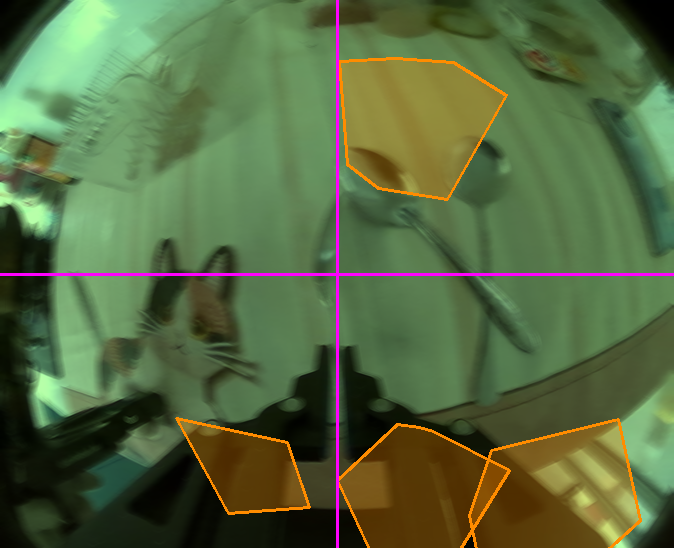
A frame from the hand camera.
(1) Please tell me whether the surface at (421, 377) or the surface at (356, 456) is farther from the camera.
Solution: The surface at (421, 377).
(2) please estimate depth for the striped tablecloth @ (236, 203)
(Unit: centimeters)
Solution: 18.2 cm.
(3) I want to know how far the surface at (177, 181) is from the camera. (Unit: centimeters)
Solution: 20.1 cm.
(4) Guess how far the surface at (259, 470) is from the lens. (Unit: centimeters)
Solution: 4.8 cm.
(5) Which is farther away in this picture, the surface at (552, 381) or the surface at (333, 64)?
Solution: The surface at (333, 64).
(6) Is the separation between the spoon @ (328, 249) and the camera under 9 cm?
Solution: No.
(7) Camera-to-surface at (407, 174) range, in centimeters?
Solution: 15.7 cm.
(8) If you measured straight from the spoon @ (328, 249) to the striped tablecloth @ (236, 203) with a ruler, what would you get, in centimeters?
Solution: 8.2 cm.
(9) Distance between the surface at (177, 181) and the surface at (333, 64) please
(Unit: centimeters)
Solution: 17.7 cm.
